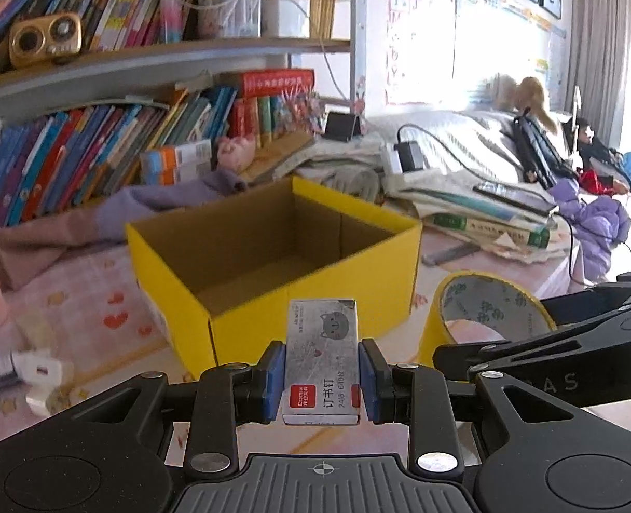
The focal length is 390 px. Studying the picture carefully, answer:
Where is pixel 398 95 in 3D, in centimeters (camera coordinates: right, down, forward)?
(33.6, -65.8, 146.8)

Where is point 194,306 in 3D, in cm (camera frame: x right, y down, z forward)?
(-8.7, 3.6, 26.8)

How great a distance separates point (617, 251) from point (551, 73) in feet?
6.467

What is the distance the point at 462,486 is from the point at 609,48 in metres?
3.957

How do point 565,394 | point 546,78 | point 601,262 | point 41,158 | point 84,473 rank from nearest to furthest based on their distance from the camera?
point 84,473 → point 565,394 → point 41,158 → point 601,262 → point 546,78

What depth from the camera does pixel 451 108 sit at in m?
1.723

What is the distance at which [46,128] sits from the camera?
0.576 m

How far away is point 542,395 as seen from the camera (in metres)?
0.076

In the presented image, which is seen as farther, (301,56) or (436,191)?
(301,56)

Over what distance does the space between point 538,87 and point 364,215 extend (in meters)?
2.131

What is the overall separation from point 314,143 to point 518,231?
442mm

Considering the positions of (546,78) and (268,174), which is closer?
(268,174)

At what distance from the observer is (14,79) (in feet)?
1.484

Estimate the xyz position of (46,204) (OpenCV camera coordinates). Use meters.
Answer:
(-0.533, -0.101, 0.629)

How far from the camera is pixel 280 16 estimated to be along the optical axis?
0.699 m

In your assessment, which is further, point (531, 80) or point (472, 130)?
point (531, 80)

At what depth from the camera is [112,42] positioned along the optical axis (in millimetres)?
593

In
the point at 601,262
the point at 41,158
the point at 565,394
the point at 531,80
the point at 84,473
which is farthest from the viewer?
the point at 531,80

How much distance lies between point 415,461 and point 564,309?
19.6 cm

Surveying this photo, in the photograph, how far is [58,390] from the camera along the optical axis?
0.982 ft

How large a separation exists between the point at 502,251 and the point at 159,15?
777 millimetres

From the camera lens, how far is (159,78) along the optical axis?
82.2 centimetres

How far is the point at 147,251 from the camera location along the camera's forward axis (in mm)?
347
